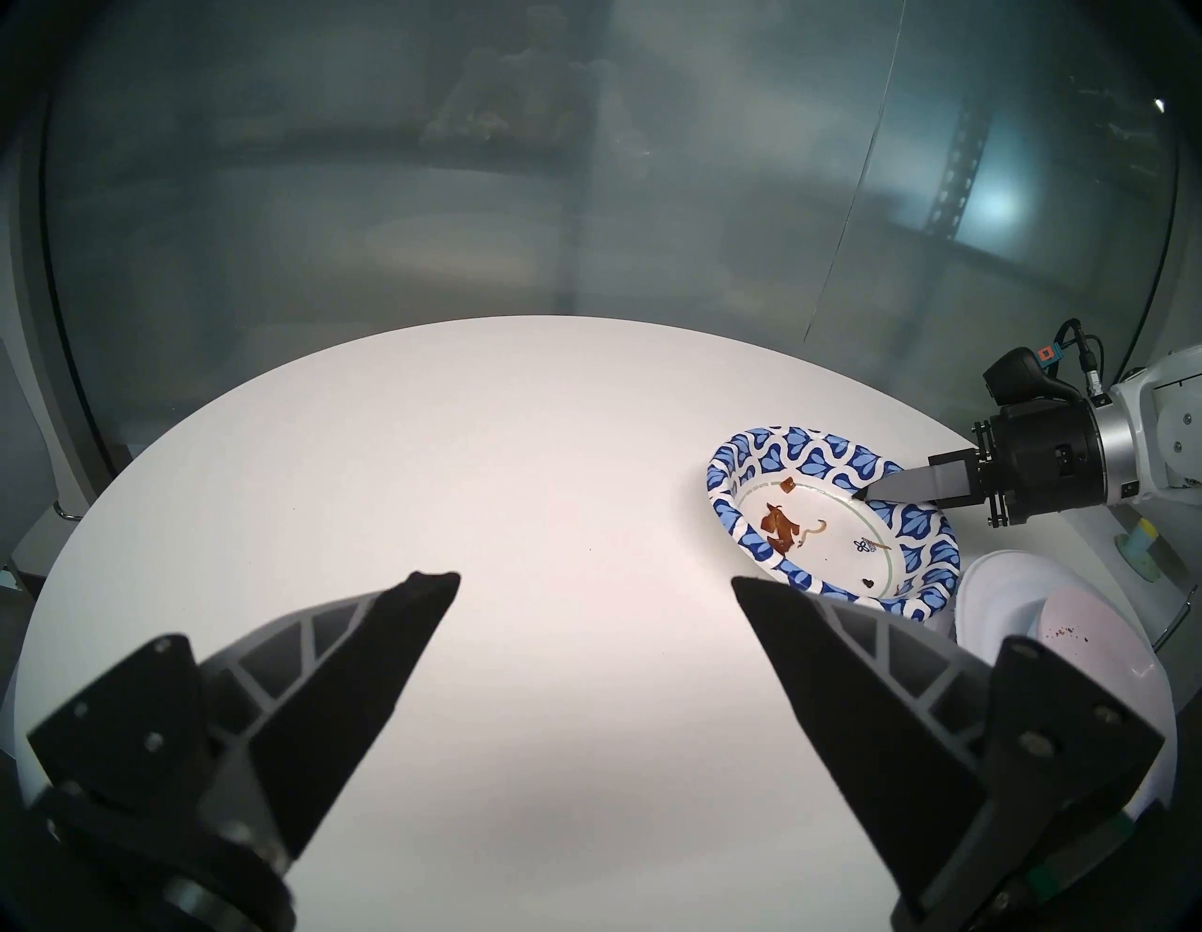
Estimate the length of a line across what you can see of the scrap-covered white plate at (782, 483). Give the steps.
Physical size: about 18.5 cm
Edge pixels: (706, 483), (958, 549)
Apparent size = sqrt((958 - 706)^2 + (549 - 483)^2) = 260 px
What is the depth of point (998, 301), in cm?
86.5
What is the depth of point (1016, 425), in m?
0.275
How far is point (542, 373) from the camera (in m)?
0.498
